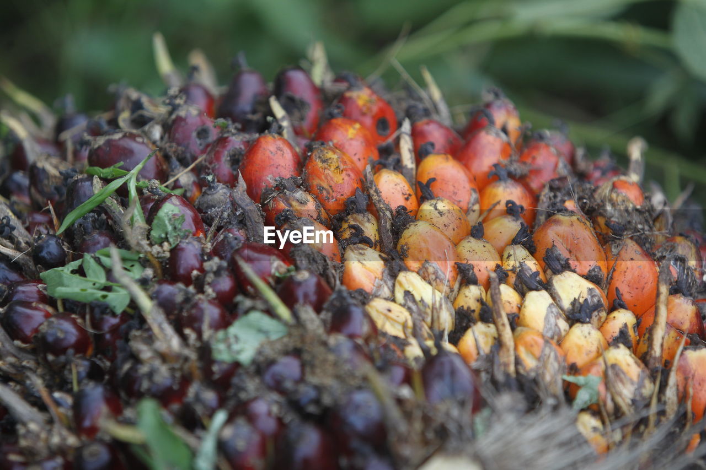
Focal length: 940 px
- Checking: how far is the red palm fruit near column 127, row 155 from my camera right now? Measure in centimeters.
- roughly 47.3 cm
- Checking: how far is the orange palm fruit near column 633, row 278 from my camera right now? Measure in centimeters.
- roughly 45.3 cm
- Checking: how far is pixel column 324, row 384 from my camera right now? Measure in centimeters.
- roughly 37.4 cm
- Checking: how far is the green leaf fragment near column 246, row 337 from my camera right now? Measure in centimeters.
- roughly 39.3 cm
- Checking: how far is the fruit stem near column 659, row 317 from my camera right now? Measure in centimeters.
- roughly 42.5 cm
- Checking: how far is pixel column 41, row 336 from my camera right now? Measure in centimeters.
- roughly 41.3 cm
